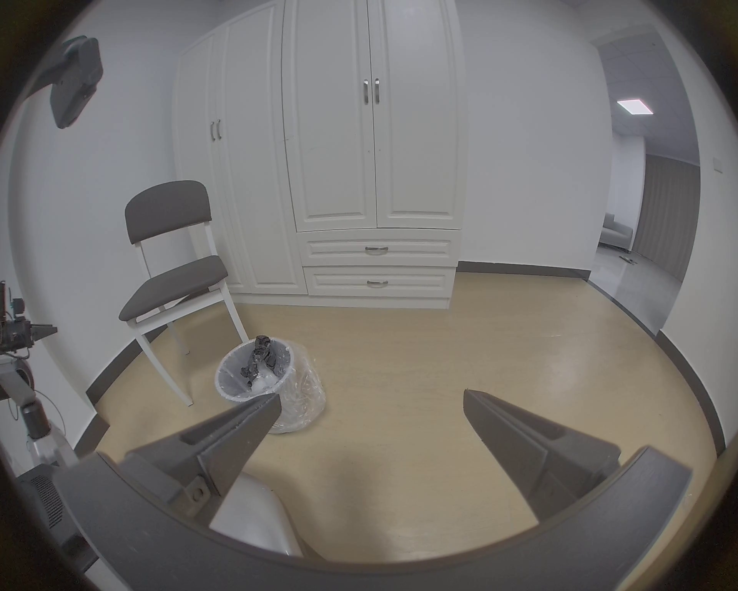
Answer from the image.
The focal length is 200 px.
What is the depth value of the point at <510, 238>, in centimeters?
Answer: 133.9 cm
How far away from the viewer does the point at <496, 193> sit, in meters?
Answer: 1.198 m
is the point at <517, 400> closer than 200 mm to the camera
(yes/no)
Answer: no
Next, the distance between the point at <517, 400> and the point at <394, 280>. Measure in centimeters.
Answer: 75.9 cm
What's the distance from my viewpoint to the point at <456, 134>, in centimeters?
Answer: 65.0 cm
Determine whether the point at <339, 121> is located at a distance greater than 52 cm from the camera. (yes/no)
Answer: yes
